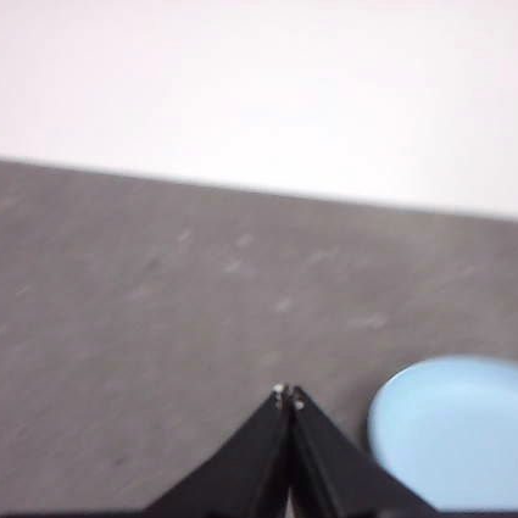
From the fingertips, how far forward (along the gripper axis) is the plate at <505, 445>? No need to be exact. Tell me briefly.
Around 19 centimetres forward.

Relative to the claw's center line in the wrist camera, how far up or down is the plate at <505, 445>? No need to be exact. Tell me briefly.
A correction of 15 centimetres down.

Left or right of the gripper: the plate at <505, 445>? Tell me briefly.
Right, I think.

